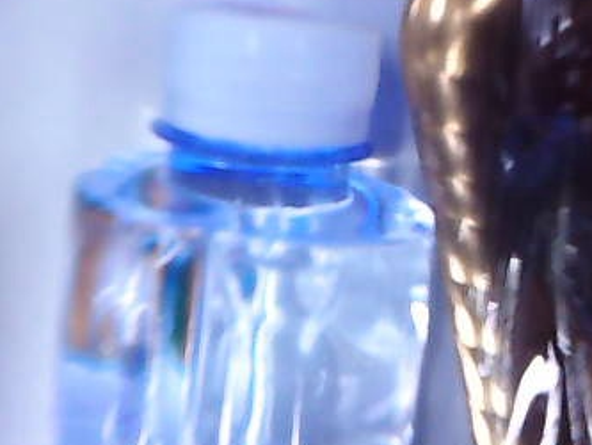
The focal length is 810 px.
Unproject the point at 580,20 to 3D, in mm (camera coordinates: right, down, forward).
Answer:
(39, -28, 115)

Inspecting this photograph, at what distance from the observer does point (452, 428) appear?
15.7 centimetres

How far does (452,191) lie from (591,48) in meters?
0.028

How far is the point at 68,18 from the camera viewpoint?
0.491ft

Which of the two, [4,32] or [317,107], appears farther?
[4,32]

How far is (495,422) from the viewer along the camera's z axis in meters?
0.137

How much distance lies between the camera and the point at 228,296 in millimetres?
126

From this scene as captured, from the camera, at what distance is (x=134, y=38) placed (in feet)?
0.488

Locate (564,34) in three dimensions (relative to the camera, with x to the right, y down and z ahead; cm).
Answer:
(3.8, -2.6, 11.6)

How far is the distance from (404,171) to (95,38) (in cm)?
6.3

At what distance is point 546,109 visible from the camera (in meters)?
0.120

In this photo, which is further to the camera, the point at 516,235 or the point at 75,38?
the point at 75,38

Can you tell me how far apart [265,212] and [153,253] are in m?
0.020

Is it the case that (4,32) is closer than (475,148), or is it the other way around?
(475,148)

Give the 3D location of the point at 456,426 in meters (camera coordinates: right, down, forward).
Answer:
(0.029, 0.037, 0.157)

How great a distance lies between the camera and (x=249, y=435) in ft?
0.439

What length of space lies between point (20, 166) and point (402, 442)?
0.294ft

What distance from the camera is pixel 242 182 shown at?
0.122 metres

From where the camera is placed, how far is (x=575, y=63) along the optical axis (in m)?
0.117

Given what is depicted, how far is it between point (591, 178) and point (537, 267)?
16 millimetres

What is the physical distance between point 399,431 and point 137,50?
8.2cm
